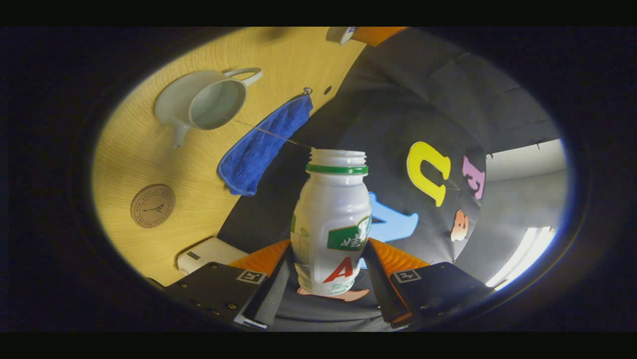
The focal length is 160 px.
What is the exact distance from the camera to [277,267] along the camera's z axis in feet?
0.33

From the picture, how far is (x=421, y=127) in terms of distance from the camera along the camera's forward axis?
58.6 cm

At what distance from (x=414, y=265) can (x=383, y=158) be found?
2.007 feet

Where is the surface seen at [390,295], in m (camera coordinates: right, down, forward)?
(0.040, 0.060, 0.064)

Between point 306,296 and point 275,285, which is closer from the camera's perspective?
point 275,285

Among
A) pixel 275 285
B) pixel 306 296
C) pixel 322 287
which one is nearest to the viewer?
pixel 275 285

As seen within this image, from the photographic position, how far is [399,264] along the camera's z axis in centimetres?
9.1

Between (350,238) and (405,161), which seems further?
(405,161)

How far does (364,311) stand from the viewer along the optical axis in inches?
16.56

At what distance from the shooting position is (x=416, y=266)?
3.32 inches

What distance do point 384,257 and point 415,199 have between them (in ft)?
2.02

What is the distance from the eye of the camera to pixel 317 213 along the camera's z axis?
0.323 feet

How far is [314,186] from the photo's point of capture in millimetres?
102

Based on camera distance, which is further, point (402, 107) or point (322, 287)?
point (402, 107)

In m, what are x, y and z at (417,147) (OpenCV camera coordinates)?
(0.449, -0.235, 0.583)

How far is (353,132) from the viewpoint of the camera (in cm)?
60.8

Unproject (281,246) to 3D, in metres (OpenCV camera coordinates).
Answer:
(-0.027, 0.048, 0.129)

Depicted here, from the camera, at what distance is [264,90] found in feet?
0.79

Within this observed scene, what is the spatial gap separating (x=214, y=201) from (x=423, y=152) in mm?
796

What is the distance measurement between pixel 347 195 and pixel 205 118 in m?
0.22

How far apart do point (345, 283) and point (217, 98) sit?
30.3 cm

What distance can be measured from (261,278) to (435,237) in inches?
31.54

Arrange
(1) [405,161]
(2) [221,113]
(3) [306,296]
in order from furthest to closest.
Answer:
(1) [405,161]
(3) [306,296]
(2) [221,113]
